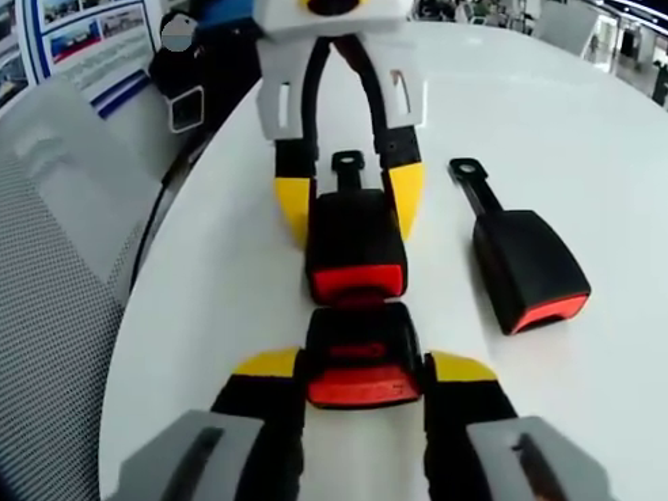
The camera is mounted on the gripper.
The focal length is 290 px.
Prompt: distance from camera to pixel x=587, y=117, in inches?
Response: Measured from the camera, pixel x=587, y=117 is 10.9 inches away.

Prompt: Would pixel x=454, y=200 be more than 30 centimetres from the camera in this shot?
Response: no

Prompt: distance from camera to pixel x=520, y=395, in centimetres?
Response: In camera coordinates, pixel x=520, y=395 has a depth of 10.7 centimetres.

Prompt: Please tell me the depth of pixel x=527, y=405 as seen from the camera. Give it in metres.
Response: Pixel x=527, y=405 appears at a camera distance of 0.102 metres.

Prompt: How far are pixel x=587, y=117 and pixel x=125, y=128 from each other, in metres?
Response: From pixel x=587, y=117 to pixel x=125, y=128 it is 2.051 metres.

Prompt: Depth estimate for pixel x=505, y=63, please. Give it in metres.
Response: The depth of pixel x=505, y=63 is 0.458 metres.

